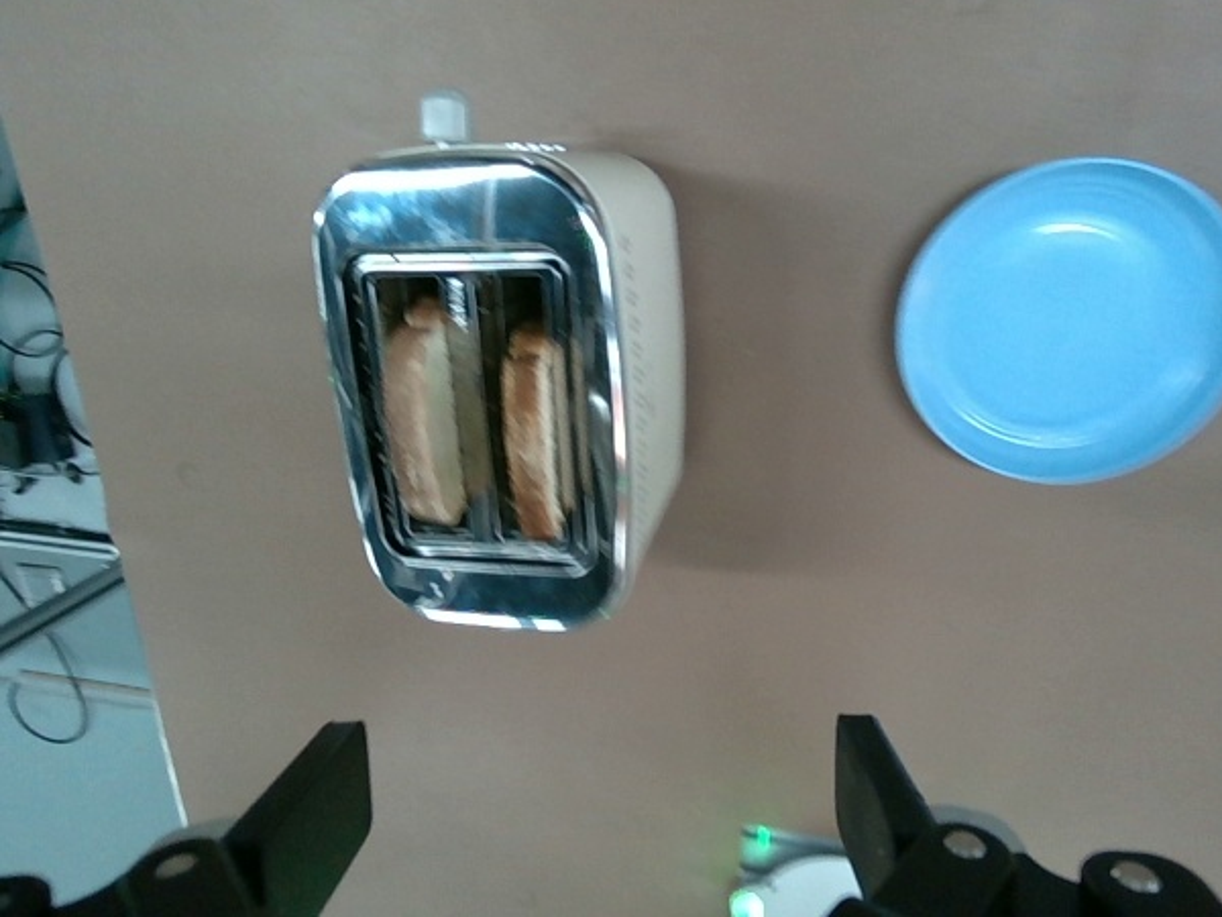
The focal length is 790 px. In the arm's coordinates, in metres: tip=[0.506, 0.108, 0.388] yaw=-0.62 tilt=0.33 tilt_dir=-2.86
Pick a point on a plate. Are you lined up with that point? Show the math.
Plate: at (1080, 314)
Going straight down, the gripper lands at: (765, 327)
Error right in the picture ≈ 0.194 m
Error up in the picture ≈ 0.013 m
Picture right, in the arm's axes = (cos(yaw), sin(yaw)) = (cos(-0.62), sin(-0.62)) = (0.814, -0.581)
Picture up, in the arm's axes = (-sin(yaw), cos(yaw)) = (0.581, 0.814)
Move = error right × picture right + error up × picture up = 0.194 × (0.814, -0.581) + 0.013 × (0.581, 0.814) = (0.165, -0.102) m
Target = tip + move = (0.506, 0.108) + (0.165, -0.102) = (0.671, 0.006) m
Length of the move = √(0.165² + (-0.102)²) = 0.194 m
Lined up (within 0.02 m)? 0.194 ≥ 0.02, so no
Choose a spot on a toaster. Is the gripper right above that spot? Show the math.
Toaster: at (500, 296)
Going straight down, the gripper lands at: (765, 327)
Error right in the picture ≈ -0.115 m
Error up in the picture ≈ 0.049 m
Picture right, in the arm's axes = (cos(yaw), sin(yaw)) = (cos(-0.62), sin(-0.62)) = (0.814, -0.581)
Picture up, in the arm's axes = (-sin(yaw), cos(yaw)) = (0.581, 0.814)
Move = error right × picture right + error up × picture up = -0.115 × (0.814, -0.581) + 0.049 × (0.581, 0.814) = (-0.065, 0.107) m
Target = tip + move = (0.506, 0.108) + (-0.065, 0.107) = (0.441, 0.215) m
Length of the move = √((-0.065)² + 0.107²) = 0.125 m
Lined up (within 0.02 m)? 0.125 ≥ 0.02, so no
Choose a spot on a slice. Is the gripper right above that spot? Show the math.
Slice: at (422, 453)
Going straight down, the gripper lands at: (765, 327)
Error right in the picture ≈ -0.136 m
Error up in the picture ≈ -0.013 m
Picture right, in the arm's axes = (cos(yaw), sin(yaw)) = (cos(-0.62), sin(-0.62)) = (0.814, -0.581)
Picture up, in the arm's axes = (-sin(yaw), cos(yaw)) = (0.581, 0.814)
Move = error right × picture right + error up × picture up = -0.136 × (0.814, -0.581) + (-0.013) × (0.581, 0.814) = (-0.118, 0.068) m
Target = tip + move = (0.506, 0.108) + (-0.118, 0.068) = (0.388, 0.176) m
Length of the move = √((-0.118)² + 0.068²) = 0.136 m
Lined up (within 0.02 m)? 0.136 ≥ 0.02, so no
